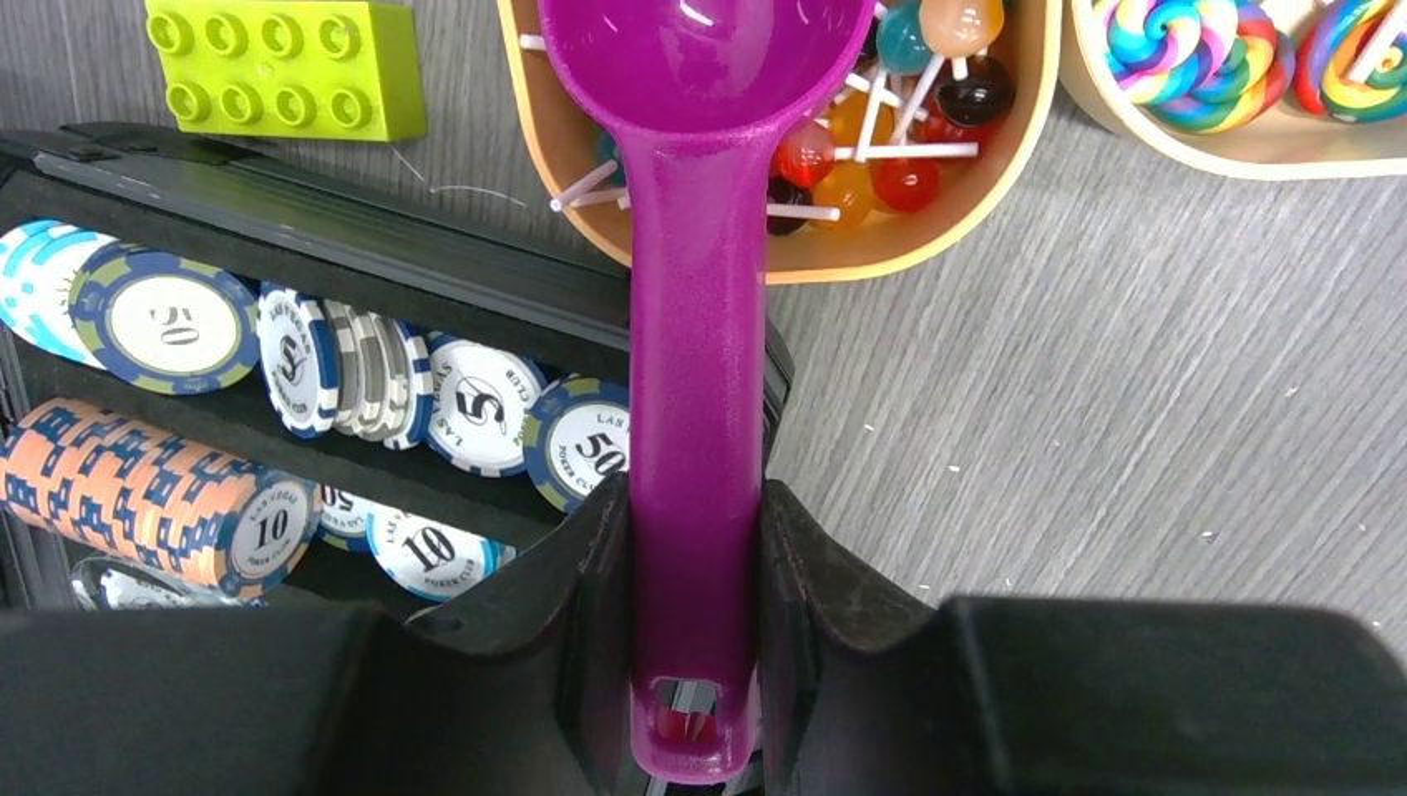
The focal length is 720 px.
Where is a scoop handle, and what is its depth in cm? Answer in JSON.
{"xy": [696, 189], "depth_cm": 10.2}
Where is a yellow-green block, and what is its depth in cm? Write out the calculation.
Location: (291, 70)
Edges: (164, 68), (419, 72)
Size in pixels = sqrt((419 - 164)**2 + (72 - 68)**2) = 255 px
True size ~ 6.6 cm
Depth = focal length * true size / size in pixels = 720 * 6.6 / 255 = 18.6 cm
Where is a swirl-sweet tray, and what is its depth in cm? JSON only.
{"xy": [1291, 145], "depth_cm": 13.7}
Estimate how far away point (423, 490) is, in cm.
18.2
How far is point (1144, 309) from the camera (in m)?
0.177
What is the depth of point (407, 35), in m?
0.183
